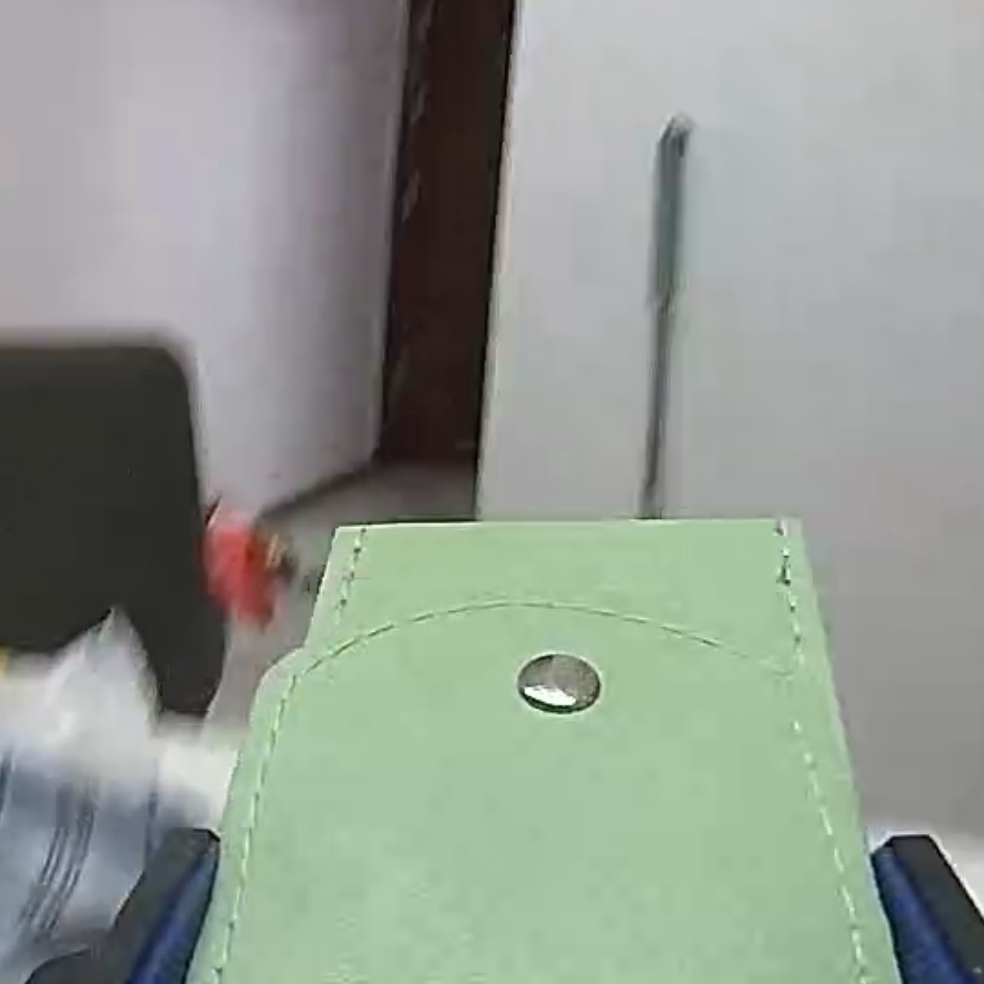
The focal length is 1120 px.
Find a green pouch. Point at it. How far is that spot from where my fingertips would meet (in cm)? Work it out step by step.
Where the fingertips would meet: pixel (546, 867), depth ≈ 12.9 cm
Green pouch: pixel (527, 899), depth ≈ 10.8 cm
Forward = object depth − fingertip depth = 10.8 − 12.9 = -2.1 cm
Right of the fingertips ≈ -0.2 cm
Down from the fingertips ≈ -0.3 cm
Distance = √(forward² + right² + down²) = √((-2.1)² + (-0.2)² + (-0.3)²) = 2.1 cm
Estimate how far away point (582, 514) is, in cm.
158.4
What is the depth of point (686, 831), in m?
0.114
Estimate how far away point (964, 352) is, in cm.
139.7
